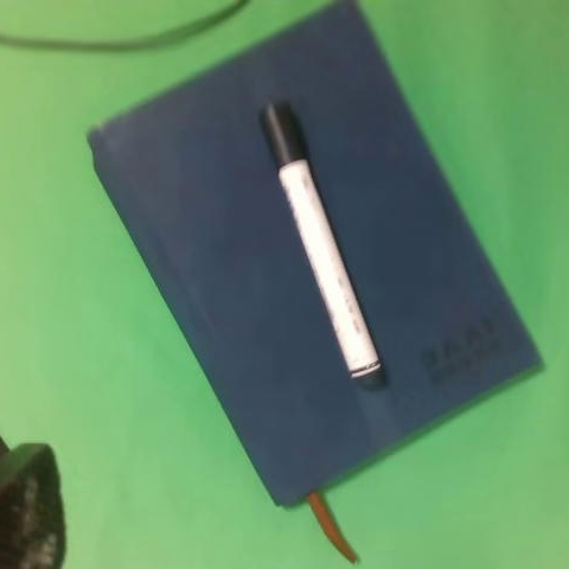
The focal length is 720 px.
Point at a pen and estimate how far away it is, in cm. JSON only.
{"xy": [320, 277], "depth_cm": 36.9}
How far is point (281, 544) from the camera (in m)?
0.38
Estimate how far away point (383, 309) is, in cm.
37.6
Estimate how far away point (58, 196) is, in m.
0.38
